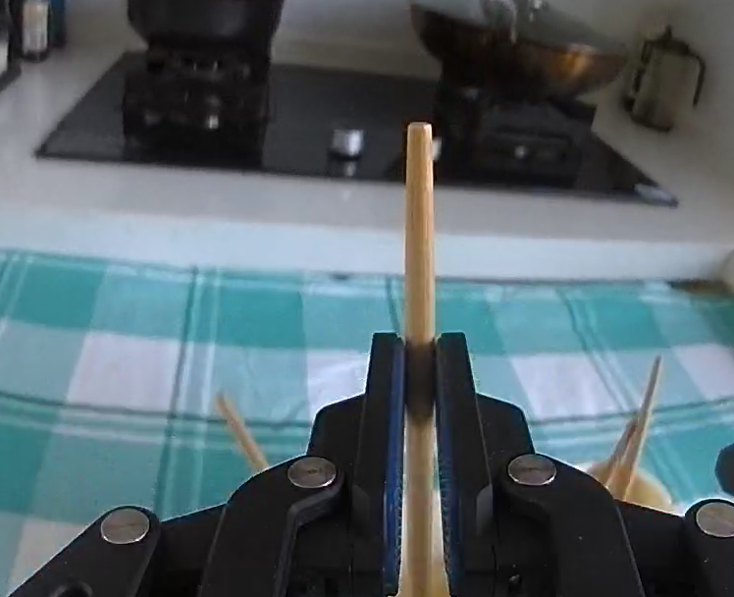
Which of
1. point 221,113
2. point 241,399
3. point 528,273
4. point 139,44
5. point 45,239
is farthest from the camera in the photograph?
point 139,44

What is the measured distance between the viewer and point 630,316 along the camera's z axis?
0.570 m

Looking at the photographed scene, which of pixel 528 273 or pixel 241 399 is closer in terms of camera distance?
pixel 241 399

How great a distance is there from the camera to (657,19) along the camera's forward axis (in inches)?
40.20

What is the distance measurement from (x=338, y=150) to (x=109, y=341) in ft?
1.068

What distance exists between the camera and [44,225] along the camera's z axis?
48.3 cm

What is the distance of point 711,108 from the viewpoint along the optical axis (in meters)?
0.916

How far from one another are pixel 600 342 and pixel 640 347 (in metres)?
0.044

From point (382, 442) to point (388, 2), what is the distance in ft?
3.309

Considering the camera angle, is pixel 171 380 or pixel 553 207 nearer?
pixel 171 380

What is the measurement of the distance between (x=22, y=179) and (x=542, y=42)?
1.895ft

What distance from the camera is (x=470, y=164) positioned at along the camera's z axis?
0.694m

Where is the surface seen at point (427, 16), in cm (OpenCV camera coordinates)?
(7.4, -35.3, 70.1)

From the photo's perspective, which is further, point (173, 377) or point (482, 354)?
point (482, 354)

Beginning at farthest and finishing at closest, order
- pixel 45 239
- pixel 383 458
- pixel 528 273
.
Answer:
pixel 528 273
pixel 45 239
pixel 383 458

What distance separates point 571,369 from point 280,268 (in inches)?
10.70

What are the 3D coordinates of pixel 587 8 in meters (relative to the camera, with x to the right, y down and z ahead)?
(0.417, -0.541, 0.998)

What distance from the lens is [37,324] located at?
436mm

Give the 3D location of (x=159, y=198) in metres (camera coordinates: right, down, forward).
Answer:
(-0.189, -0.085, 0.521)

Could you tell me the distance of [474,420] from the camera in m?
0.099

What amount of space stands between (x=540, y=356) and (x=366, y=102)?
0.474 m

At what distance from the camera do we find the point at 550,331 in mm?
542

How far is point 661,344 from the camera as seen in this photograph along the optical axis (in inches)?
21.48
